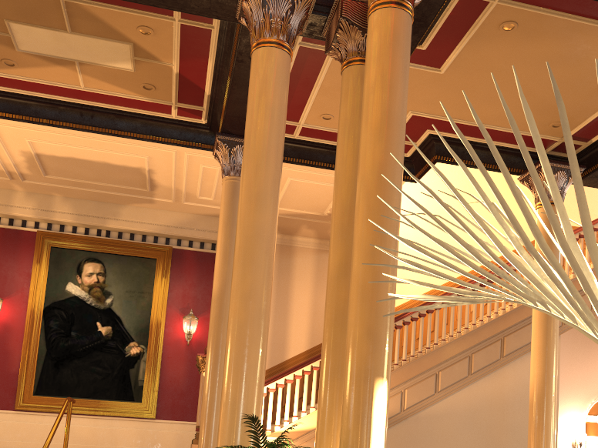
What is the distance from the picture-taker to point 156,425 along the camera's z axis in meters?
12.7

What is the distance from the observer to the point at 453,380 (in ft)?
34.2

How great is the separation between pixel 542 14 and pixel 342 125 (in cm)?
236

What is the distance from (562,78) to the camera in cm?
794

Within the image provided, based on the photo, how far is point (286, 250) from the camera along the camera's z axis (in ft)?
47.7

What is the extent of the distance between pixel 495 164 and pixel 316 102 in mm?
2723

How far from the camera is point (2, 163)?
11968 mm

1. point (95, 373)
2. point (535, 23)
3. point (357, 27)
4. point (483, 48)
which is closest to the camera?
point (357, 27)

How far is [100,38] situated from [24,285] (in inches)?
263

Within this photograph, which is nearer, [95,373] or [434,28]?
[434,28]

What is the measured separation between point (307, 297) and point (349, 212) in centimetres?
852

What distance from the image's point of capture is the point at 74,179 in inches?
488

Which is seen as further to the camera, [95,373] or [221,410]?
[95,373]

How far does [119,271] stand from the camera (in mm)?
13472

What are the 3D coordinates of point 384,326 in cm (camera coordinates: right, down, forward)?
(64, 74, 484)

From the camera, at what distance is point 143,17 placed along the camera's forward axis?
24.9ft

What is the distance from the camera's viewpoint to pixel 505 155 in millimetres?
9691

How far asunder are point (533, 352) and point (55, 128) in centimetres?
761

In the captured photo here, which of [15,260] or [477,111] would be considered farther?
[15,260]

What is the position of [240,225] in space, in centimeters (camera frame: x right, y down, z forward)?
(-49, 2, 580)

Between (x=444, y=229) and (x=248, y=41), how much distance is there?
7.02m

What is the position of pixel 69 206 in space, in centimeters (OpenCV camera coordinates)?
(-434, -28, 1329)

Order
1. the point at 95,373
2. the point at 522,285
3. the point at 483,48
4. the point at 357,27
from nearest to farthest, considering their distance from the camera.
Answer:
1. the point at 522,285
2. the point at 357,27
3. the point at 483,48
4. the point at 95,373
